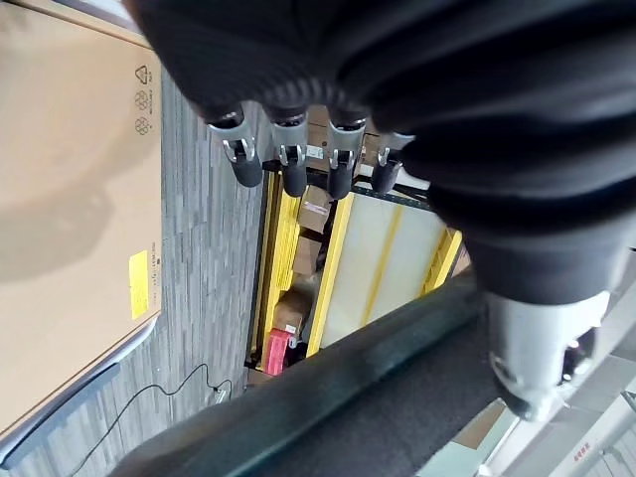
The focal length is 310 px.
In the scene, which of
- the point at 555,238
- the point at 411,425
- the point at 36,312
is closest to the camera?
the point at 555,238

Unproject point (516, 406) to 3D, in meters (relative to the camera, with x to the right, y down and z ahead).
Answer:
(0.058, 0.045, 0.094)

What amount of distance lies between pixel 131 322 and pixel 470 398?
48.0 cm

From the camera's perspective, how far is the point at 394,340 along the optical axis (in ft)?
0.40

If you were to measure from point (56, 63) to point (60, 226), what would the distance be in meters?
0.15

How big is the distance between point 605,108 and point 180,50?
0.08m

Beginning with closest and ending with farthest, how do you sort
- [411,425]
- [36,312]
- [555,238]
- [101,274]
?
[555,238], [411,425], [36,312], [101,274]

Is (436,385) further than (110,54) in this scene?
No

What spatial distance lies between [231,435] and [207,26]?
0.10 metres

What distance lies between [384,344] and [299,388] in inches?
1.43

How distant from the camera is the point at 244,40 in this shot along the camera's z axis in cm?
6.6

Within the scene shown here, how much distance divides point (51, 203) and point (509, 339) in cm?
38.6

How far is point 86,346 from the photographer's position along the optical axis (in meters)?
0.39

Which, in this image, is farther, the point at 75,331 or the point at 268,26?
the point at 75,331

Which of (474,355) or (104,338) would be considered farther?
(104,338)

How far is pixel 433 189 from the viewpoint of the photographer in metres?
0.07

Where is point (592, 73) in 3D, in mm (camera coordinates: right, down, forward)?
(36, -25, 42)

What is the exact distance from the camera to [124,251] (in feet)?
1.30

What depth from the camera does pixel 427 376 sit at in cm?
11.4

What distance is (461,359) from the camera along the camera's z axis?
120mm

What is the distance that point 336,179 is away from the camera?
0.19 m

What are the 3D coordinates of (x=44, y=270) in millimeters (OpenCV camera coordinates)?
(-275, 14, 303)

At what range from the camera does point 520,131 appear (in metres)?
0.05
